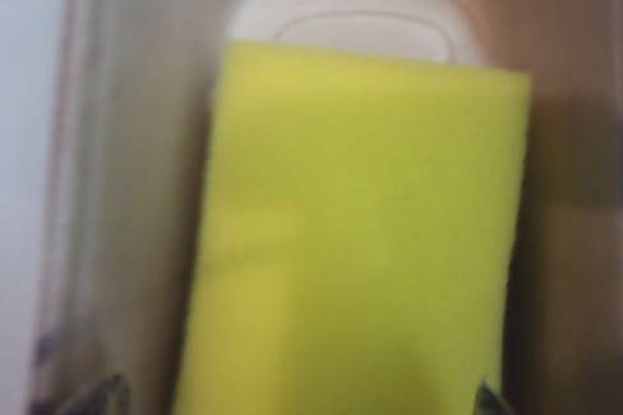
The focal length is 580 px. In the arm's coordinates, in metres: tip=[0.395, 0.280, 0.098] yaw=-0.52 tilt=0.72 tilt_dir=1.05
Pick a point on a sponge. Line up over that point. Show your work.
Sponge: pixel (363, 179)
Where the gripper would land: (311, 368)
Gap right in the picture: about 0.009 m
Gap up in the picture: about 0.039 m
Picture right, in the arm's axes = (cos(yaw), sin(yaw)) = (cos(-0.52), sin(-0.52)) = (0.868, -0.497)
Picture up, in the arm's axes = (-sin(yaw), cos(yaw)) = (0.497, 0.868)
Move = gap right * picture right + gap up * picture up = 0.009 * (0.868, -0.497) + 0.039 * (0.497, 0.868) = (0.027, 0.029) m
Target = tip + move = (0.395, 0.280) + (0.027, 0.029) = (0.422, 0.309) m
Distance to move = sqrt(0.027^2 + 0.029^2) = 0.040 m
Lined up before moving (within 0.02 m)? 0.040 >= 0.02, so no
